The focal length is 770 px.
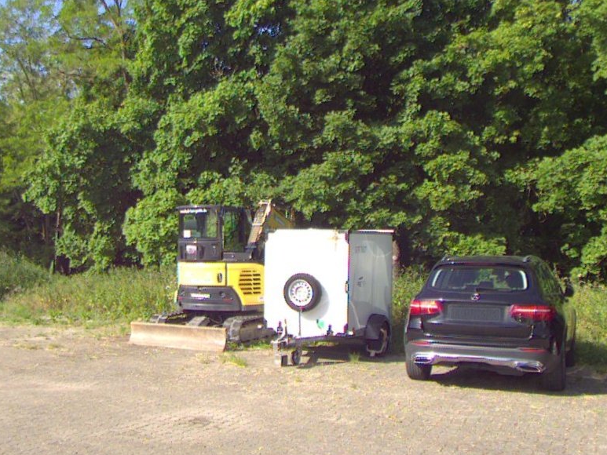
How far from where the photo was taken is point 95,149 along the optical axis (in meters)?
27.5

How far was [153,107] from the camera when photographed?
2864cm

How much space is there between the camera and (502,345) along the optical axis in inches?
383

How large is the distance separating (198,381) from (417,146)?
622 inches

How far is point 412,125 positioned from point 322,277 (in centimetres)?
1281

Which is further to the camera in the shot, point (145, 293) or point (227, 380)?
point (145, 293)

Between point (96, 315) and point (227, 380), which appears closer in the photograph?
point (227, 380)

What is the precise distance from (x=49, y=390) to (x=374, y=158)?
20020mm

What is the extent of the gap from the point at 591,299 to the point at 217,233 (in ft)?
23.2

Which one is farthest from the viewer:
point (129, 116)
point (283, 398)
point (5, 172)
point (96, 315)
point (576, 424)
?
point (5, 172)

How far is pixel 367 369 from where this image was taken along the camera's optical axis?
1066 centimetres

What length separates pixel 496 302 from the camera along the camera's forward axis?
10056 mm

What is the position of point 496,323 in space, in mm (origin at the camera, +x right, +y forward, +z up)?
(2229, 9879, -1114)

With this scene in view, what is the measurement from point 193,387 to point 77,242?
2074 centimetres

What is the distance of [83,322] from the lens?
15.9 meters

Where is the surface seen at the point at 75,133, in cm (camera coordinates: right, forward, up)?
(-838, 2775, 337)

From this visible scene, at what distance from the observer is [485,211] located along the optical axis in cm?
2860

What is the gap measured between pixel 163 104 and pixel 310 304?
15.1 m

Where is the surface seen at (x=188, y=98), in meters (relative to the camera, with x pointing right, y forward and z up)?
(-3.77, 25.11, 4.05)

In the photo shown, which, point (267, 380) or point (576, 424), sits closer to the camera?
point (576, 424)

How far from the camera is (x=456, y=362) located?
11937 millimetres

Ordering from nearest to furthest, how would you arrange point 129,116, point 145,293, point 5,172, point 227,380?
point 227,380 < point 145,293 < point 129,116 < point 5,172

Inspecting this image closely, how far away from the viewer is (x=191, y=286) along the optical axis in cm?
1441
